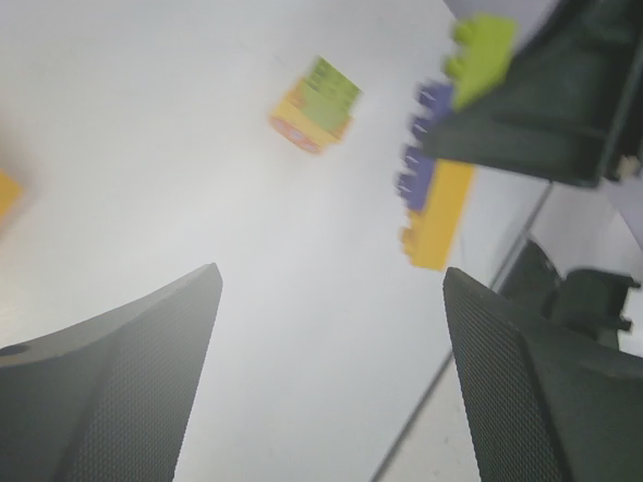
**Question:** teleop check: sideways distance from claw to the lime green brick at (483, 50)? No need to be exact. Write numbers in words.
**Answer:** sixty-five millimetres right

